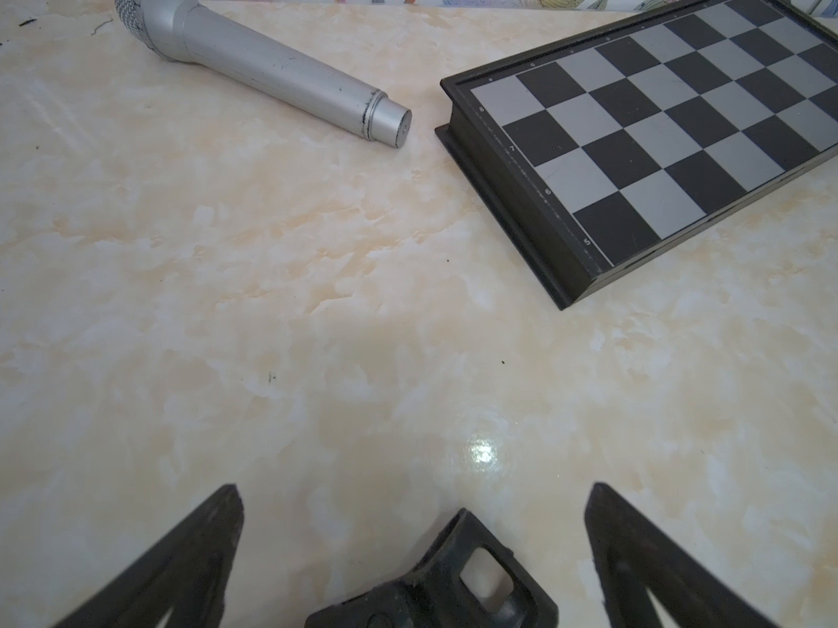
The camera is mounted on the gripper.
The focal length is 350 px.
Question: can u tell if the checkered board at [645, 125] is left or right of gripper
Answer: right

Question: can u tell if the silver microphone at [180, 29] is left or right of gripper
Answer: left

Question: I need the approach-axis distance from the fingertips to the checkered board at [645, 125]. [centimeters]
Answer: 18.0

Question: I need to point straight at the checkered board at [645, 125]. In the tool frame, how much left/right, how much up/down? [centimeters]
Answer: 14.3 right, then 8.3 up

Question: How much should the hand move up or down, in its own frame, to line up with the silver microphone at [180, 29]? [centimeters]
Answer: 13.7 up

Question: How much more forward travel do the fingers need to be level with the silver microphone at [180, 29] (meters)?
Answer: 0.230

